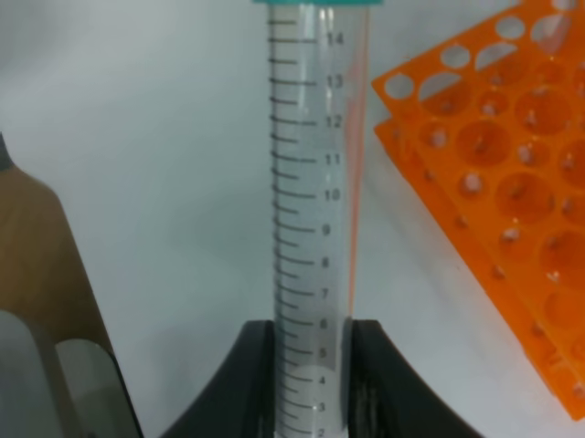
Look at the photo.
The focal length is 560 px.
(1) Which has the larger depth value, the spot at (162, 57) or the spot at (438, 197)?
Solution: the spot at (162, 57)
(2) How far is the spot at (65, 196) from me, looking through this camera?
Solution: 15.0 in
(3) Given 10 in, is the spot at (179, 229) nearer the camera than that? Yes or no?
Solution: no
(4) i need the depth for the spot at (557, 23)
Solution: 12.4 in
